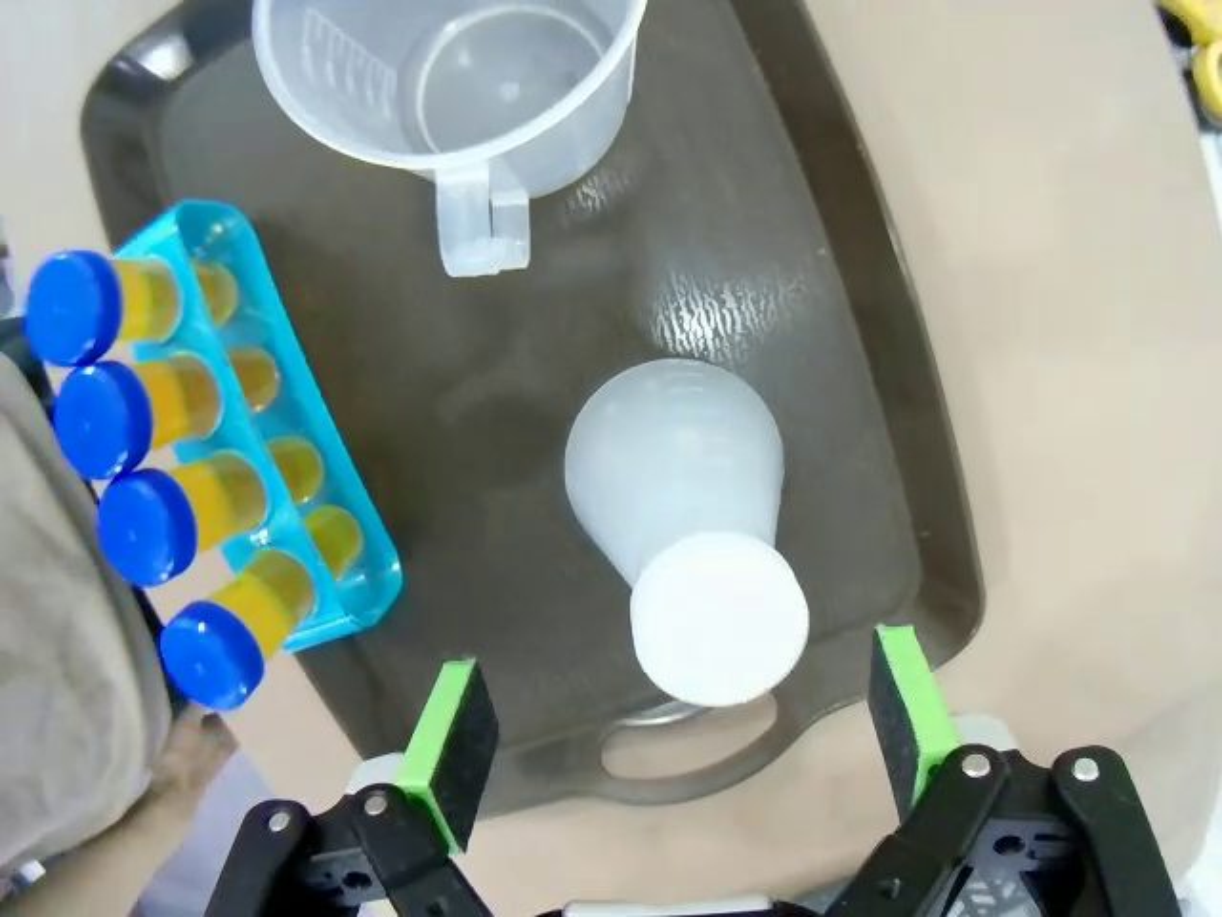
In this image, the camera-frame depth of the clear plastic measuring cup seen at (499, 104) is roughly 23.4 cm.
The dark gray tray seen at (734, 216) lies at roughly 24.8 cm from the camera.
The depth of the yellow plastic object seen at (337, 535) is 24.8 cm.
